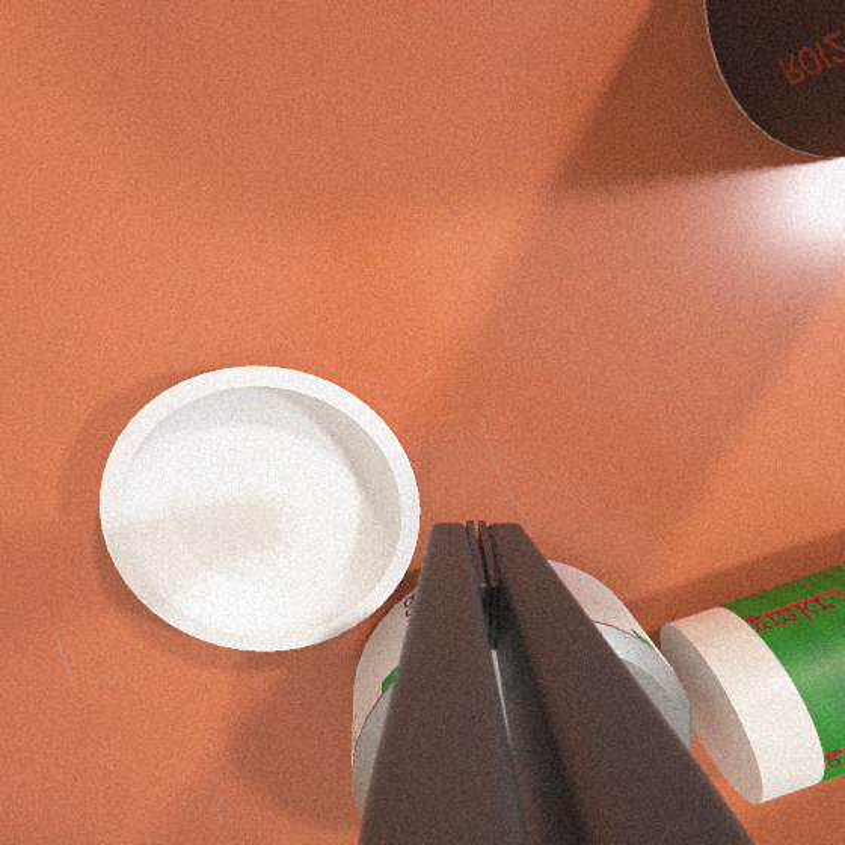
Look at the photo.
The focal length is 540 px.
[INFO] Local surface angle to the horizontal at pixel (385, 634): 90°
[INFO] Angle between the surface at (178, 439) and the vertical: 56°
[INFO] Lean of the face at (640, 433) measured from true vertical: 90°
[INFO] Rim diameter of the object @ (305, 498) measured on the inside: 2.5 in
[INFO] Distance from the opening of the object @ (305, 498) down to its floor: 0.4 in
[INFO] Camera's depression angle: 73°
